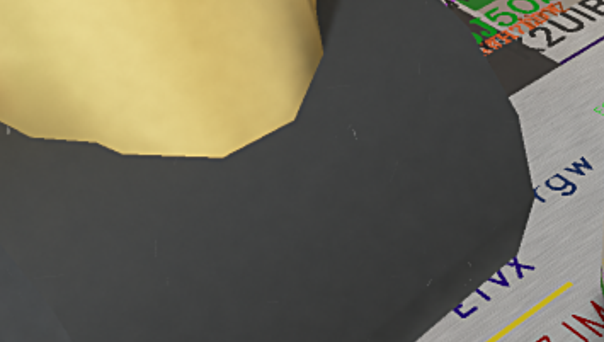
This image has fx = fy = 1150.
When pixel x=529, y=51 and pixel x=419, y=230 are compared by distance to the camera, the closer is pixel x=419, y=230.
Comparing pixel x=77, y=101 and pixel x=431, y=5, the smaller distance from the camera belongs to pixel x=77, y=101.
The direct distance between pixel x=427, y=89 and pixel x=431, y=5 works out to 21 mm.
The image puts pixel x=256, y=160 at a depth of 230 mm.
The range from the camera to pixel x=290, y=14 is 235 mm.
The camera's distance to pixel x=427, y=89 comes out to 250 mm.
